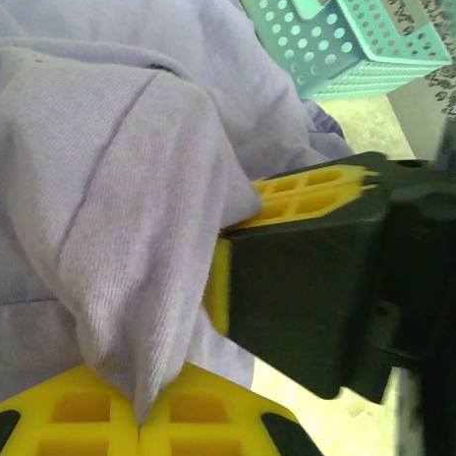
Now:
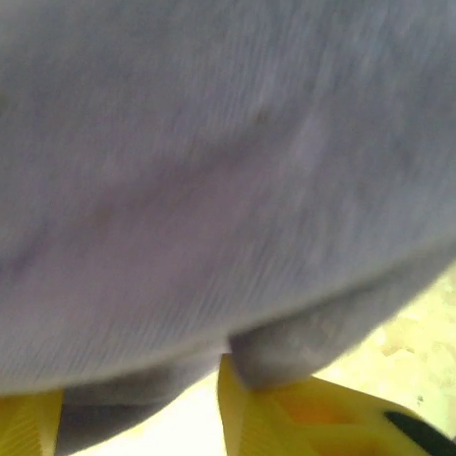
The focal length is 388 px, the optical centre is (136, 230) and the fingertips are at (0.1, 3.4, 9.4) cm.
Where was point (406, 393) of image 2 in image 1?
[367, 453]
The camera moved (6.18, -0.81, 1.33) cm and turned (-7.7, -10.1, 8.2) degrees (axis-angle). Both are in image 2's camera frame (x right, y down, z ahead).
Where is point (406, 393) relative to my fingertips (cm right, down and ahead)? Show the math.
In image 1: (367, 453)
Lens distortion: small
With the camera's turn undone = (367, 453) rotated by (7.7, 10.1, -8.2) degrees = (482, 372)
Parallax in x = 482 − 406 = 76 px
Pixels from centre = 482 − 136 = 346 px
Depth = (focal length × move right − pixels from centre × move ahead) ÷ parallax = (388 × 6.18 − 346 × 1.33) ÷ 76 = (2397.84 − 460.18) ÷ 76 = 1937.66 ÷ 76 = 25.5 cm
Right of the camera ≈ 18.0 cm
Down from the camera ≈ 10.9 cm
Offset = (right, down, depth) − fingertips = (18.0, 10.9, 25.5) − (0.1, 3.4, 9.4) = (17.9, 7.5, 16.1) cm
Between the fingers? no
